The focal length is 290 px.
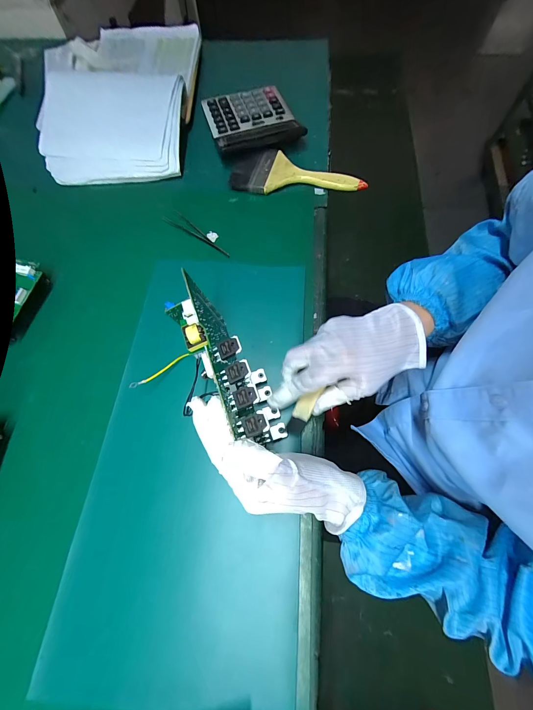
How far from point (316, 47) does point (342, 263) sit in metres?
0.77

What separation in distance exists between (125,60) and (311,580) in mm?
909

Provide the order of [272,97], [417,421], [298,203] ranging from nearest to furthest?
[417,421] < [298,203] < [272,97]

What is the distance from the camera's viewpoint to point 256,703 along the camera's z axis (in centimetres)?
24.0

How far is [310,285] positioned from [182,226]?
217mm

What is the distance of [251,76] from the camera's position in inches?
29.31

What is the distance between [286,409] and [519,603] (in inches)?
9.84

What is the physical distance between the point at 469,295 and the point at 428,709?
3.596 feet

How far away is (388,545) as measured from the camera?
0.24 meters

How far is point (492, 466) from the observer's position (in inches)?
9.07

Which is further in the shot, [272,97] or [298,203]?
[272,97]

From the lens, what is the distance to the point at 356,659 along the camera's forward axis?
0.80 m

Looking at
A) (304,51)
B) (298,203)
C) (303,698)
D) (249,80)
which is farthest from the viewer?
(249,80)

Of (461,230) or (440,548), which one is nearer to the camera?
(440,548)

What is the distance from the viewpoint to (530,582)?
239 millimetres

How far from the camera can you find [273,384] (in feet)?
1.11

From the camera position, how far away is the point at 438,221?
178.7cm

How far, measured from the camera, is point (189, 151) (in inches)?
20.13

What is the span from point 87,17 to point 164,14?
769mm

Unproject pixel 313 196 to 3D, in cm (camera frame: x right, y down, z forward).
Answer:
(7.5, -25.1, 45.4)

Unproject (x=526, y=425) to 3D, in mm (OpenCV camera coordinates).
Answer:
(187, 51, 206)

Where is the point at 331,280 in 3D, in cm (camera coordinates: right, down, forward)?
(29.6, -33.9, 130.7)
